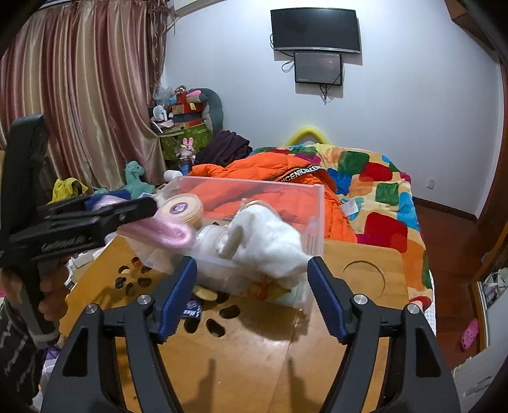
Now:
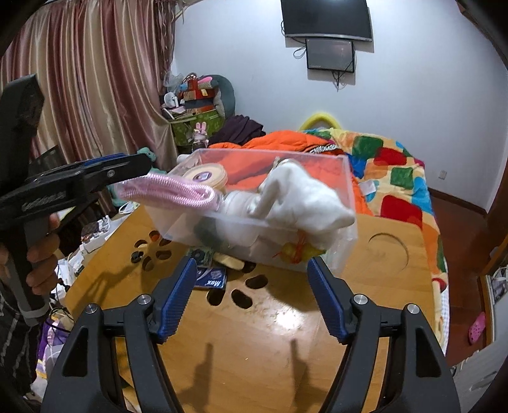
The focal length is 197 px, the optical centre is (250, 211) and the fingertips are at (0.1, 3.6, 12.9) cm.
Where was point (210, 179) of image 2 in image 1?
[186, 210]
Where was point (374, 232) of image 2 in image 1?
[350, 260]
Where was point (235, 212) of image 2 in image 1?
[207, 248]
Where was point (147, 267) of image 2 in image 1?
[130, 292]
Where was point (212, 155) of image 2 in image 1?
[191, 182]
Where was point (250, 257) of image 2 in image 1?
[224, 288]
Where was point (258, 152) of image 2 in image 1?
[234, 181]
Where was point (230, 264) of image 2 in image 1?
[203, 296]
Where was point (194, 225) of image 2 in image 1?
[171, 255]
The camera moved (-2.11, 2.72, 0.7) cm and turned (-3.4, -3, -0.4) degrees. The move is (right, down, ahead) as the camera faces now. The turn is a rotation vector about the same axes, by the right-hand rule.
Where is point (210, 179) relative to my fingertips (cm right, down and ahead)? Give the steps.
Same point in image 1: (186, 210)
Lens distortion: too large to triangulate
Depth by eye ≈ 26.3 cm
Right of the camera = (x - centre x) · depth / focal length = (210 - 250) · 26.3 / 197 = -5.3 cm
Down from the camera = (y - centre y) · depth / focal length = (179 - 211) · 26.3 / 197 = -4.3 cm
Offset = (right, down, depth) - fingertips = (-5.3, -4.3, 26.3) - (0.1, 3.6, 12.9) = (-5.4, -7.9, 13.4) cm
Between the fingers? no
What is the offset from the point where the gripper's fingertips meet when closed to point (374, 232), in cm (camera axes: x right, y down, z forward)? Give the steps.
Same point in image 1: (350, 260)
Lens distortion: too large to triangulate
Depth by eye ≈ 24.7 cm
Right of the camera ≈ 18.3 cm
Down from the camera ≈ 3.2 cm
Offset = (right, down, depth) - fingertips = (18.3, 3.2, 24.7) - (0.1, 3.6, 12.9) = (18.2, -0.4, 11.8) cm
Between the fingers? no
